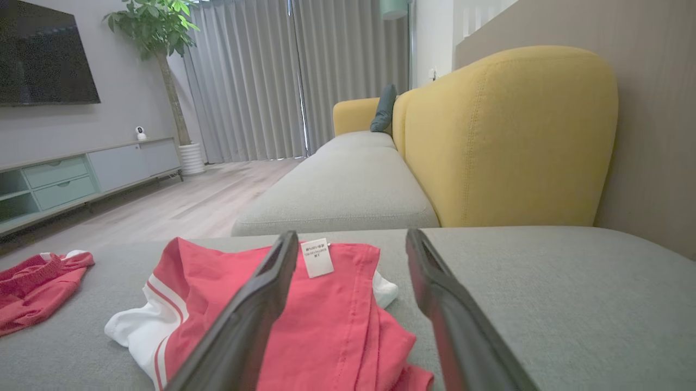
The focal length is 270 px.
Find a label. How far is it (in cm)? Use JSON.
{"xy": [315, 248], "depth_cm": 25.6}
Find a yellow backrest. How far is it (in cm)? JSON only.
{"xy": [511, 121], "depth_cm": 50.5}
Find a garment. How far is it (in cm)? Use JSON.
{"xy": [339, 345], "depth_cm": 20.5}
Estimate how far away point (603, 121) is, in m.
0.49
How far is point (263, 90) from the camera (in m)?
3.66
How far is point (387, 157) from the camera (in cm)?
126.2
